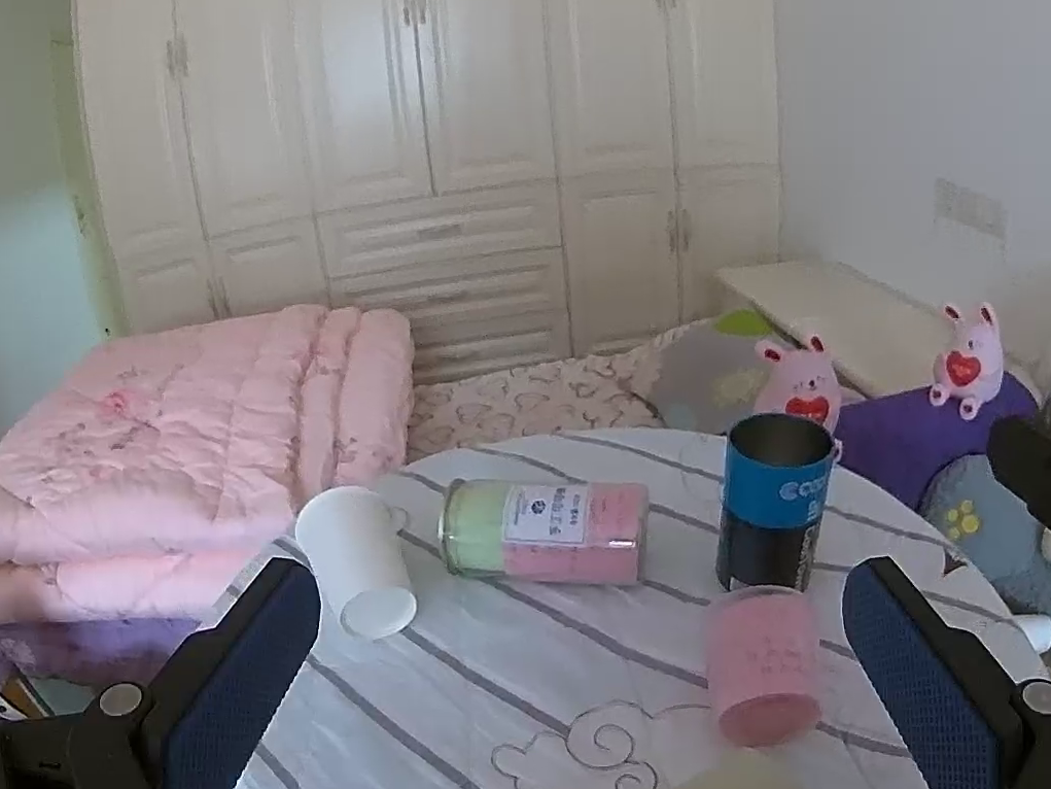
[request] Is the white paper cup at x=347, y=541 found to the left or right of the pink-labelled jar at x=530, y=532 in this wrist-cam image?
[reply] left
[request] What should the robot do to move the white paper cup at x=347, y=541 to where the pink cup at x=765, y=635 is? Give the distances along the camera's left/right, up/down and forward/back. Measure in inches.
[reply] right by 9.4 in; down by 1.0 in; back by 3.3 in
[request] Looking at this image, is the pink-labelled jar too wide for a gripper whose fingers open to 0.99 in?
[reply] yes
